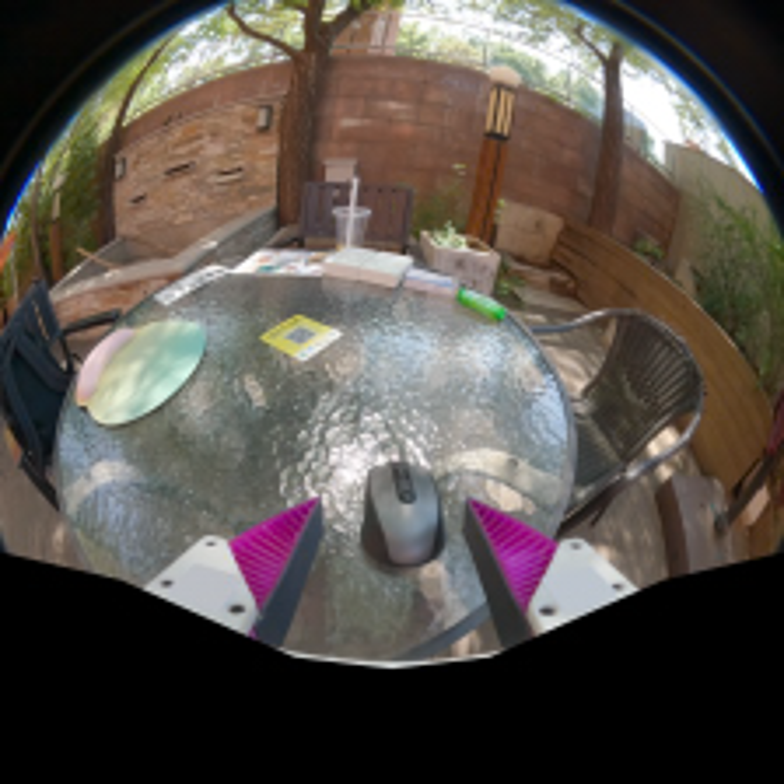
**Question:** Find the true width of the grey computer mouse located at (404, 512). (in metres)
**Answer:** about 0.052 m

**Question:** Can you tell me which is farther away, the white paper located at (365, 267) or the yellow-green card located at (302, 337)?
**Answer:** the white paper

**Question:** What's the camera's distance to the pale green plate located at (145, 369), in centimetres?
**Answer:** about 31.6 cm

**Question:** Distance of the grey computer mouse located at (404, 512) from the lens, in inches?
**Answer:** about 7.9 in

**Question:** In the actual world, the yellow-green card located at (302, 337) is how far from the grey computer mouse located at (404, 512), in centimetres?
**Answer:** about 28.7 cm

